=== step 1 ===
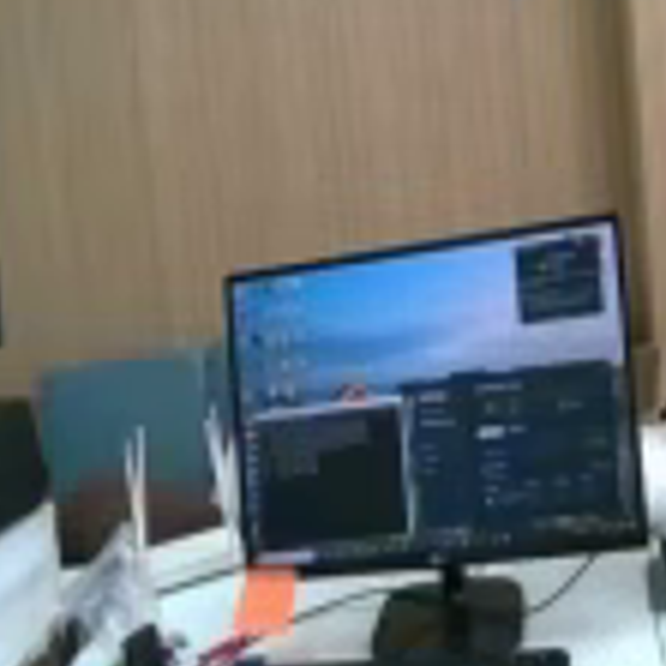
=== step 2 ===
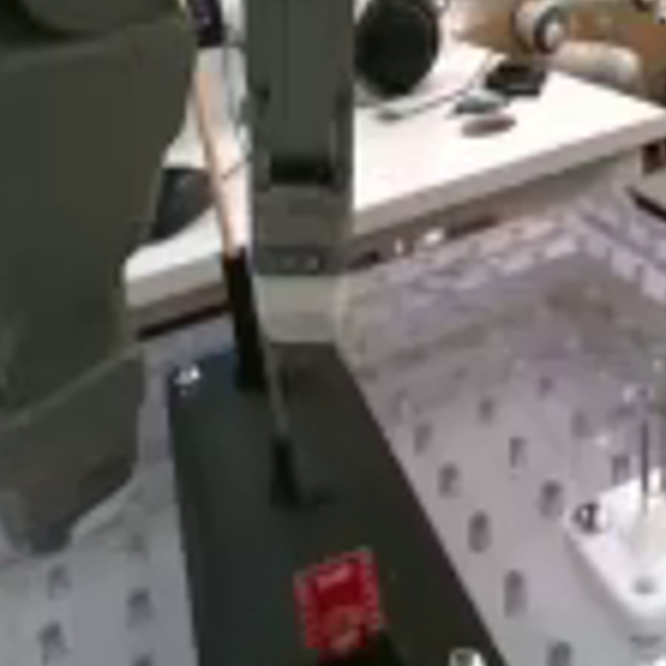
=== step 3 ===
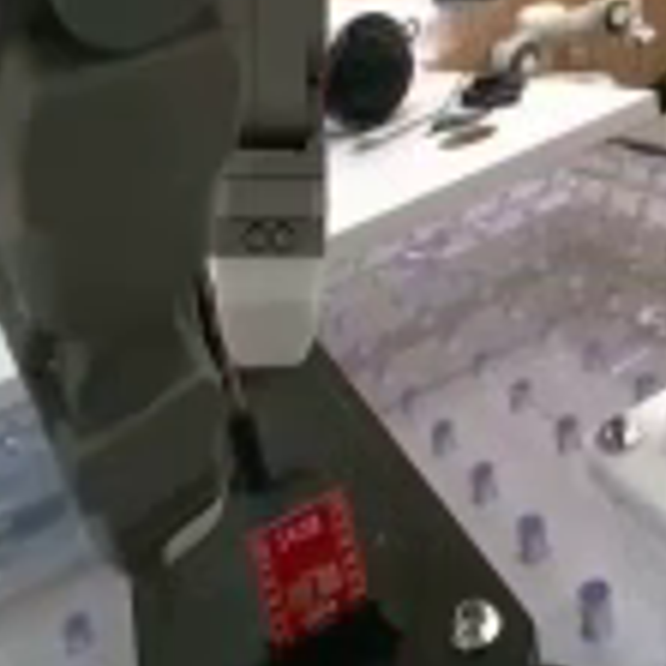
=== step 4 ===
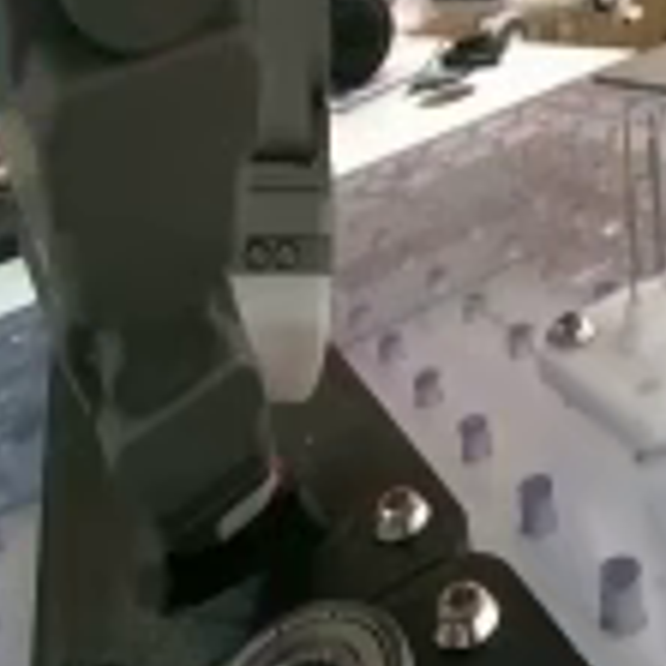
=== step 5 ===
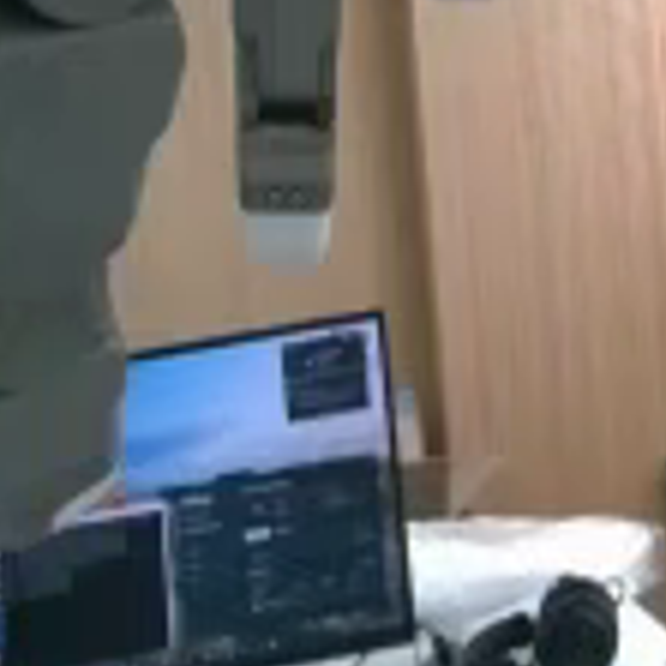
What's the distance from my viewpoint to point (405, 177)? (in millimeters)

2864 mm.

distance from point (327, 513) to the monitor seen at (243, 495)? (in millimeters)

110 mm.

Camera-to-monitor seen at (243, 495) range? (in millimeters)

1092 mm.

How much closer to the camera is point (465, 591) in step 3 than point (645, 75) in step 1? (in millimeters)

2221 mm.

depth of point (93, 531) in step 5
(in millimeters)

1105 mm.

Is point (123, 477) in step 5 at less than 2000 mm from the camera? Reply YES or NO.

YES.

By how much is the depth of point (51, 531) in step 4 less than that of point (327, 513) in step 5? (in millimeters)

910 mm.

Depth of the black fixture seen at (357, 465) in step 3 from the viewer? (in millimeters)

212 mm.

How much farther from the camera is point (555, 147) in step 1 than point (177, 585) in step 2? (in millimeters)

2481 mm.

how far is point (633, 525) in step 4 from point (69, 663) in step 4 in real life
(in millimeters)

92 mm.

